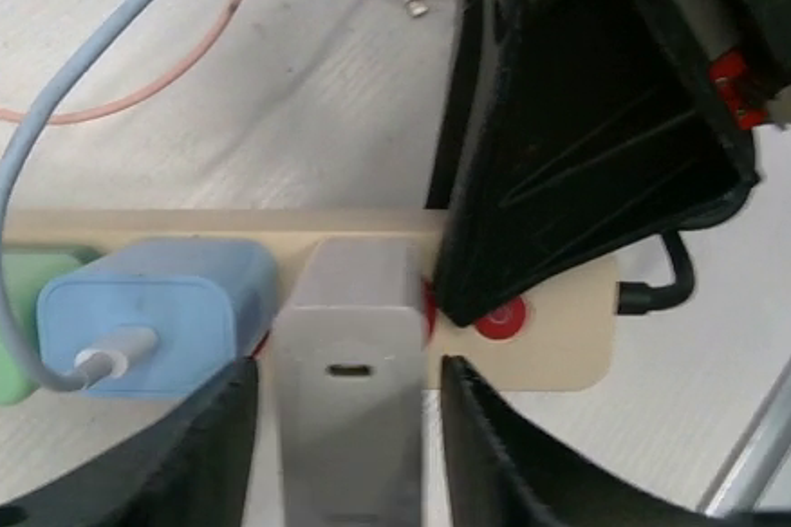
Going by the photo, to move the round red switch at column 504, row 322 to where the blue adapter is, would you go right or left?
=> Left.
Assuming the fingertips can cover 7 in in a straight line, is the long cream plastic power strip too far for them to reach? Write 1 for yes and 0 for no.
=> 0
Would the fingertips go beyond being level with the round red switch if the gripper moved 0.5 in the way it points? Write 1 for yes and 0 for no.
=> 0
